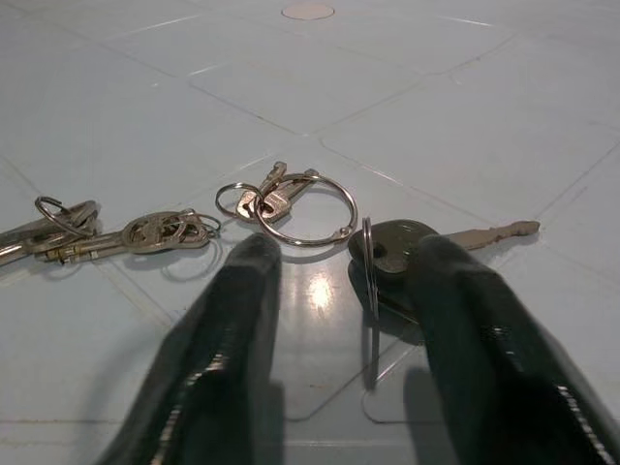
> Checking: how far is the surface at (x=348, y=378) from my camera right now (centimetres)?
10.6
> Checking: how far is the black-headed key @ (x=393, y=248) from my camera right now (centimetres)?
12.4
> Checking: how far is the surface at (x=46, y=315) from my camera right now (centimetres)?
12.3
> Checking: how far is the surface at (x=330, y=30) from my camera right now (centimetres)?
30.0
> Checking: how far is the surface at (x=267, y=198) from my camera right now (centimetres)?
15.7
